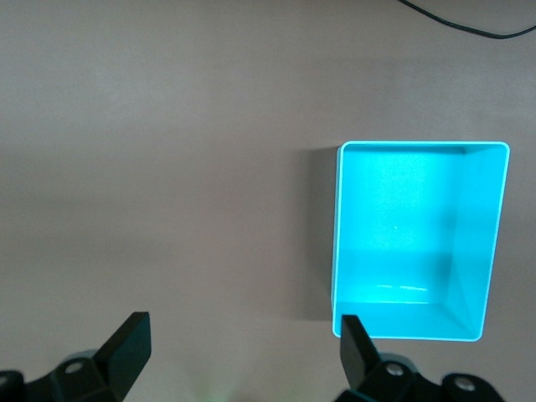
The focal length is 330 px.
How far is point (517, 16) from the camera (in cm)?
48.2
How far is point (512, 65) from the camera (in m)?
0.495
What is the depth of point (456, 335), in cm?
49.7
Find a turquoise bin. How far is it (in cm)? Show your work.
Position in the image: (417, 204)
Endpoints: (415, 338), (423, 142)
Apparent size = sqrt((423 - 415)^2 + (338 - 142)^2) = 196 px
Actual size: about 31.3 cm
Distance = focal length * actual size / apparent size = 330 * 31.3 / 196 = 52.7 cm
